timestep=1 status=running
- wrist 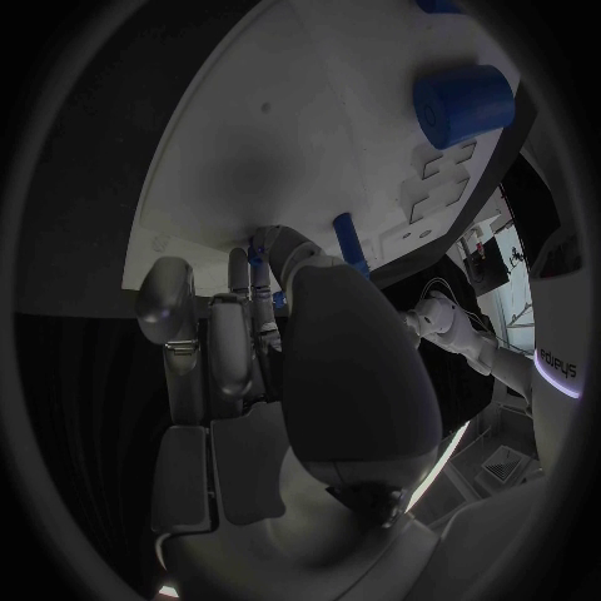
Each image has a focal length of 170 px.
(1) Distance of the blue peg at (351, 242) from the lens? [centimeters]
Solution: 12.0
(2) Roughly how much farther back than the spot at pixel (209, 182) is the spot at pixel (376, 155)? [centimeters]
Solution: 2.7
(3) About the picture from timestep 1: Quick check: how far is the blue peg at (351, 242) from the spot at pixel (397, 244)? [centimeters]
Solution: 17.9
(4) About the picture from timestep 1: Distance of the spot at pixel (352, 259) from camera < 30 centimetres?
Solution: Yes.
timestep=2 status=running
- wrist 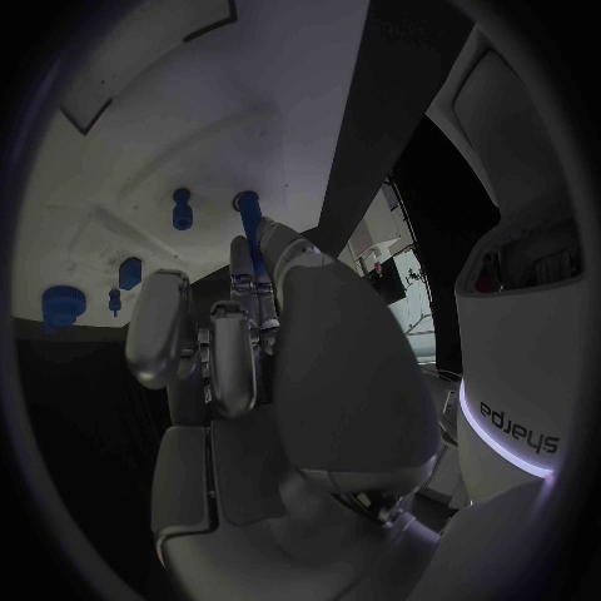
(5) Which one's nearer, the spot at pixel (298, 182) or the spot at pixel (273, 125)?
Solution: spot at pixel (273, 125)
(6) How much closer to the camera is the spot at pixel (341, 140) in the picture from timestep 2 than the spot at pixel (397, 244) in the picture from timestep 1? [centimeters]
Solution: 13.0
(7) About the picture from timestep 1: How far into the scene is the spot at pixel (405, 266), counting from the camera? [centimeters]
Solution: 42.9
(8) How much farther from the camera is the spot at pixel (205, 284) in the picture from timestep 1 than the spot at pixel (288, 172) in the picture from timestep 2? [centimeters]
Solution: 5.5
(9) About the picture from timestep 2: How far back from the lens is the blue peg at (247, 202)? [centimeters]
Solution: 12.6
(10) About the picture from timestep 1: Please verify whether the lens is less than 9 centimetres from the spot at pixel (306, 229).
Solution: No.
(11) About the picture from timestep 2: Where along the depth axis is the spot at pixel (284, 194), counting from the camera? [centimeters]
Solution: 14.4
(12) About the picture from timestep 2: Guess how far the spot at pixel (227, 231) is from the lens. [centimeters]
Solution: 15.6
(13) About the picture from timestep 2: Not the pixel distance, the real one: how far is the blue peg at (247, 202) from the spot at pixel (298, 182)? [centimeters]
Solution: 5.0
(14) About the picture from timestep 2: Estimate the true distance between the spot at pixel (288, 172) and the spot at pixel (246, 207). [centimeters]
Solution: 4.2
